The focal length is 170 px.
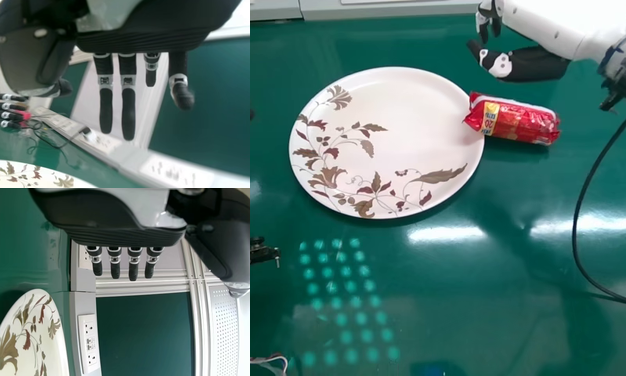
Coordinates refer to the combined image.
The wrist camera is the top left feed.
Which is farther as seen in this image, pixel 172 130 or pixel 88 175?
pixel 172 130

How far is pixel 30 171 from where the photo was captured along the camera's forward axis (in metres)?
0.32

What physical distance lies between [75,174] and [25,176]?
0.15m

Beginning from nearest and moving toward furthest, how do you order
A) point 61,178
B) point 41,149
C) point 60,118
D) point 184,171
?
point 61,178 < point 184,171 < point 41,149 < point 60,118

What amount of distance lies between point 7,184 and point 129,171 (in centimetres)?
35.9

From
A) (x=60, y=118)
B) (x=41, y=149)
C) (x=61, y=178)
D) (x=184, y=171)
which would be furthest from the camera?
(x=60, y=118)

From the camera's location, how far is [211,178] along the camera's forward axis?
0.38m

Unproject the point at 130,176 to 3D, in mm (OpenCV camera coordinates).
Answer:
(15, 257, 497)

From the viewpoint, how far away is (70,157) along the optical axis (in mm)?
557

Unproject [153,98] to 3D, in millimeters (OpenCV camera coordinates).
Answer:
(114, 16, 681)

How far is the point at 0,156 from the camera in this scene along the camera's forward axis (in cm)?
34.3

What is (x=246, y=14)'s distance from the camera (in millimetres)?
502

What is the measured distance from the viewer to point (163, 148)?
56.6cm

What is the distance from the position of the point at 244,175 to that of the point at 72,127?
32.59 inches

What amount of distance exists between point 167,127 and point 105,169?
0.854 feet

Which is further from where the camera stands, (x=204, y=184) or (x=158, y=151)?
(x=158, y=151)

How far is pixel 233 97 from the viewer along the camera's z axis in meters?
0.45

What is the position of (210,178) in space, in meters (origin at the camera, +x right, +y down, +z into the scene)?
(0.219, 0.220, 0.378)

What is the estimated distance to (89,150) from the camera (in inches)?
27.07

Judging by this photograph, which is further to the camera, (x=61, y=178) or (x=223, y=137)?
(x=223, y=137)

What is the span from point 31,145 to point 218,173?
0.59 m

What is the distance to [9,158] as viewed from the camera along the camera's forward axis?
356 millimetres

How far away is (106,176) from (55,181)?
186 millimetres
